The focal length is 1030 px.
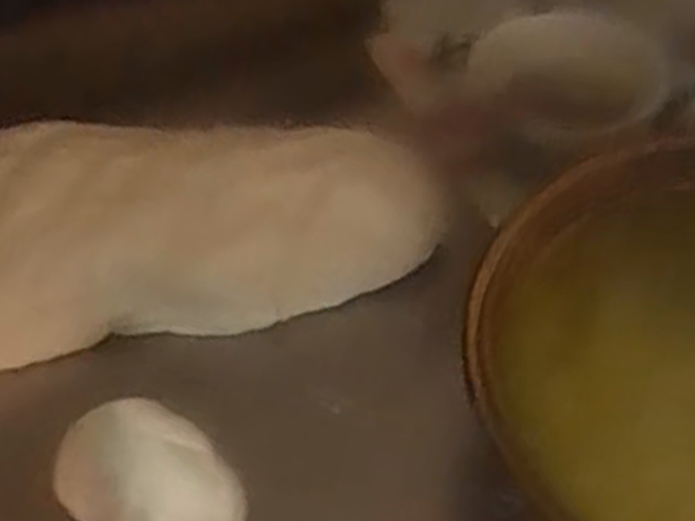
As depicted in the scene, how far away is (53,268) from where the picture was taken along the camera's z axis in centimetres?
51.2

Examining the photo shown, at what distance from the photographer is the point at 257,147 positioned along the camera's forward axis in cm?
52.7

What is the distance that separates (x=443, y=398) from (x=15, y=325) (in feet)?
0.707

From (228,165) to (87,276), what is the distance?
90mm

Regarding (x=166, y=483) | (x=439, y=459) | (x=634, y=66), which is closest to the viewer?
(x=166, y=483)

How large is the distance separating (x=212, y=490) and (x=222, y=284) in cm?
12.3

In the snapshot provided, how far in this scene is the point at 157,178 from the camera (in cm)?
51.3

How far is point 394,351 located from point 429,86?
25.0 centimetres

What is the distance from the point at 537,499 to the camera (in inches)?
17.79

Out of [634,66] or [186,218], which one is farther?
[634,66]

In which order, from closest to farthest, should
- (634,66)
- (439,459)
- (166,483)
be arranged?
(166,483), (439,459), (634,66)

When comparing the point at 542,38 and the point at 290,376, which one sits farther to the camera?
the point at 542,38

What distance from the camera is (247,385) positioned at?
50.7cm

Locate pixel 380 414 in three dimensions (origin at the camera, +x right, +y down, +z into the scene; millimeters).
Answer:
(16, 74, 490)

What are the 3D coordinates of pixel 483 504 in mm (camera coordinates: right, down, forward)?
(61, 109, 460)

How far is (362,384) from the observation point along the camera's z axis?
49.9 centimetres

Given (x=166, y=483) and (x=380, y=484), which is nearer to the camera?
(x=166, y=483)

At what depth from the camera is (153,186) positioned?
0.513 metres

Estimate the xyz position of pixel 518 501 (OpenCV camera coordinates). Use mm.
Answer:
(76, 107, 454)

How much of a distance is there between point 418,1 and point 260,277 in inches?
10.73

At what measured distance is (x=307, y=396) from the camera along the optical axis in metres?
0.500

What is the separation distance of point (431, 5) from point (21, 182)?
0.313 m

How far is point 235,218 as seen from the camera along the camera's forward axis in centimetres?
50.6
